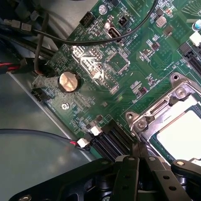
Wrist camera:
The width across the round coin battery at x=70, y=81 works out to 0.8 inches.
Along the camera's viewing axis, the round coin battery at x=70, y=81 is 6.4 inches out.
